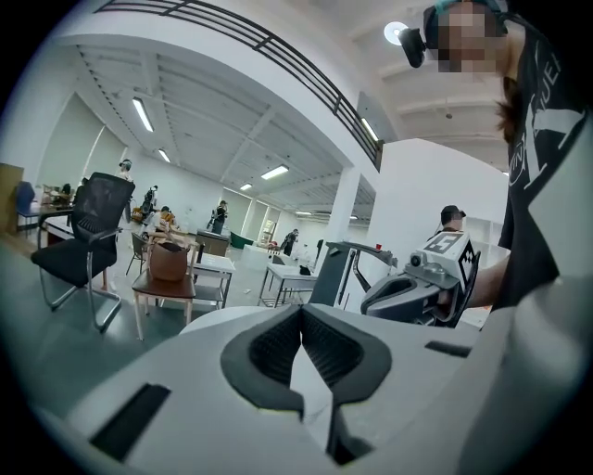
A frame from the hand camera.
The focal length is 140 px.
Operator: Need depth of the spot at pixel [410, 177] from the camera.
Robot: ~2.26m.
Operator: If I'm looking through this camera, how far away is the spot at pixel [387, 211]?
Robot: ~2.48m.
Operator: Between the spot at pixel [302, 273] and the spot at pixel [176, 161], what's closest to the camera?
Robot: The spot at pixel [302, 273].
Operator: depth of the spot at pixel [297, 275]
Robot: ~1.84m.
